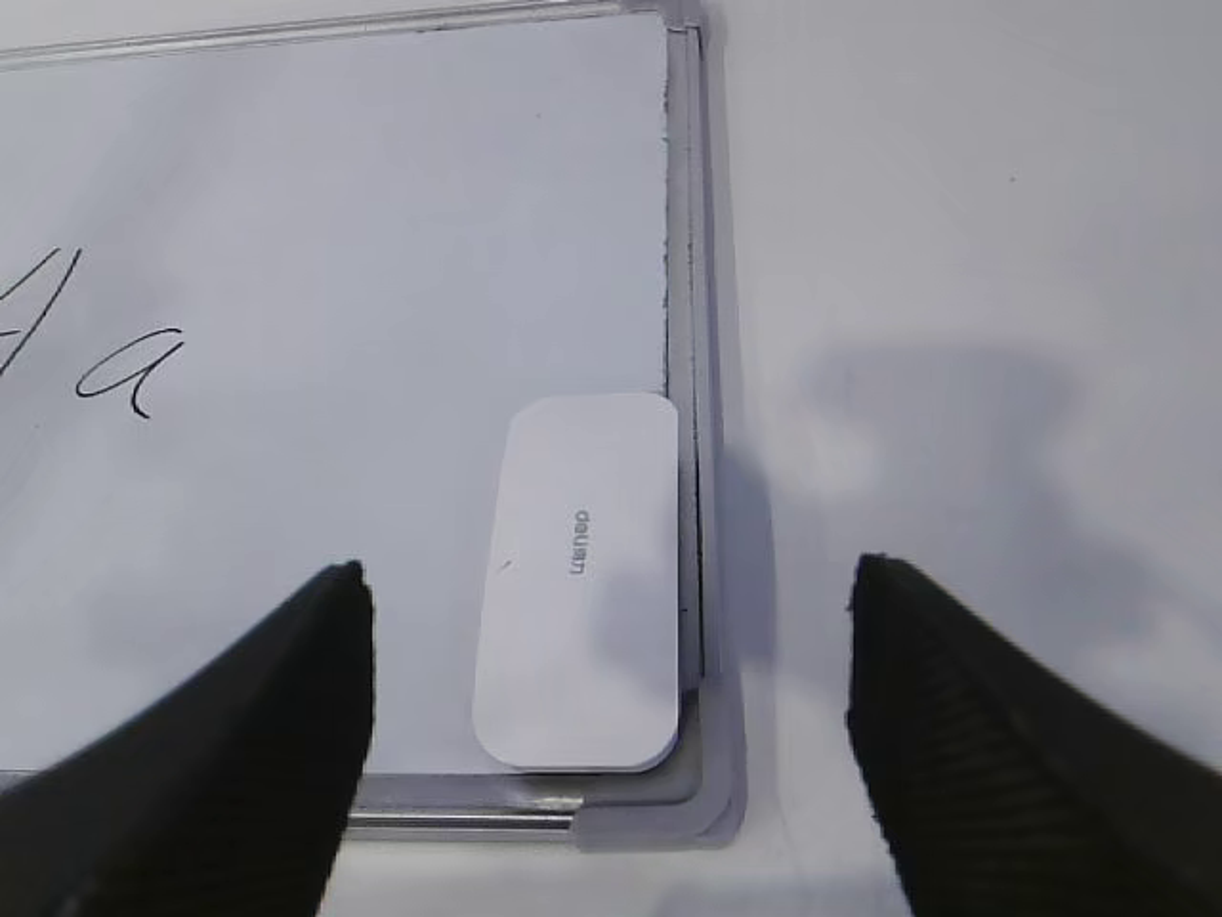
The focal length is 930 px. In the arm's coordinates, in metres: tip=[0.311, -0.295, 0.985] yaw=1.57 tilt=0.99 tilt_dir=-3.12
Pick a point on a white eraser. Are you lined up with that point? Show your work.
White eraser: pixel (583, 579)
Going straight down, the gripper lands at: (619, 841)
Offset right in the image ~ -0.009 m
Offset up in the image ~ 0.071 m
Image right, in the arm's axes = (cos(yaw), sin(yaw)) = (cos(1.57), sin(1.57)) = (0.001, 1.000)
Image up, in the arm's axes = (-sin(yaw), cos(yaw)) = (-1.000, 0.001)
Move = offset right * image right + offset up * image up = -0.009 * (0.001, 1.000) + 0.071 * (-1.000, 0.001) = (-0.071, -0.009) m
New position = tip + move = (0.311, -0.295) + (-0.071, -0.009) = (0.240, -0.304) m
Distance to move = sqrt((-0.071)**2 + (-0.009)**2) = 0.072 m
Lined up (within 0.02 m)? 0.072 >= 0.02, so no
